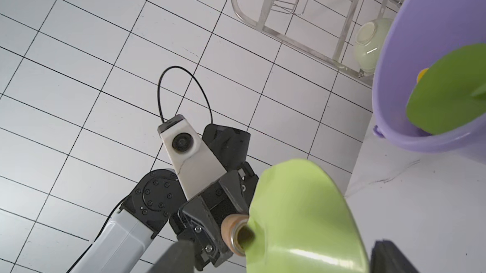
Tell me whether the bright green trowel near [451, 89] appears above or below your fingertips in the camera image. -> In the camera image, the bright green trowel near [451, 89] is above the fingertips.
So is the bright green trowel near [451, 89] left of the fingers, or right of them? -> Right, that's it.
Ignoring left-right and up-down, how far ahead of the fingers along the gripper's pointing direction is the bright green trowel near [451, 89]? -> I'd say 13.3 centimeters.
